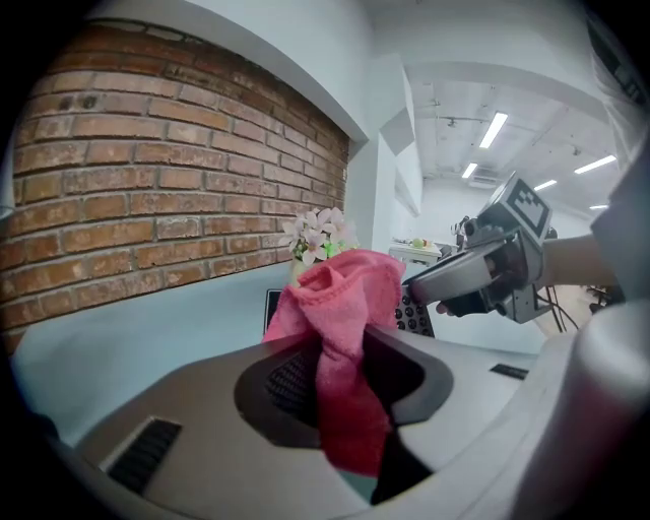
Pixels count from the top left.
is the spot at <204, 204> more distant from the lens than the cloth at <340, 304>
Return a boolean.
True
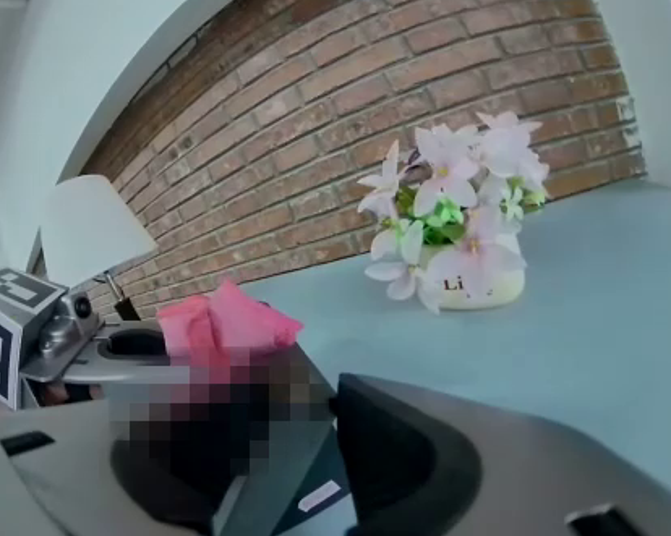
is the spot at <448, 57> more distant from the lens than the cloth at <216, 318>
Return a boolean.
True
